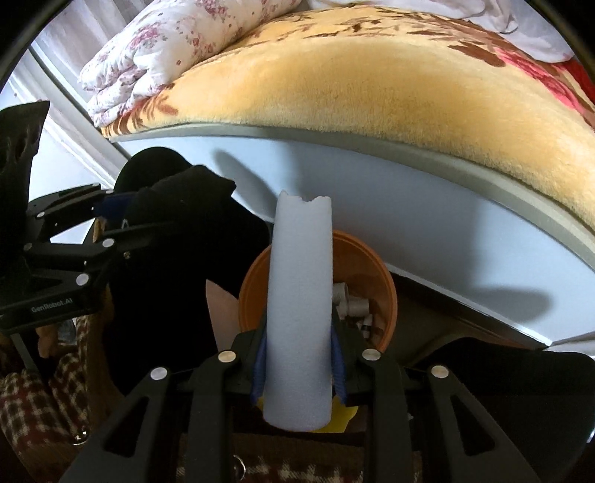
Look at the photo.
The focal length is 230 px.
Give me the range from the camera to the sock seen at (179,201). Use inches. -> 4.8 in
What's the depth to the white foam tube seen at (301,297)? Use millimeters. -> 96 mm
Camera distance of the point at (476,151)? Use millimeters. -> 111 mm
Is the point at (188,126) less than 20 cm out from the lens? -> no
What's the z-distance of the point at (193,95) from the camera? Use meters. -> 0.223 m
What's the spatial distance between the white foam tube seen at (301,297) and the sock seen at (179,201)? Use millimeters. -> 94 mm
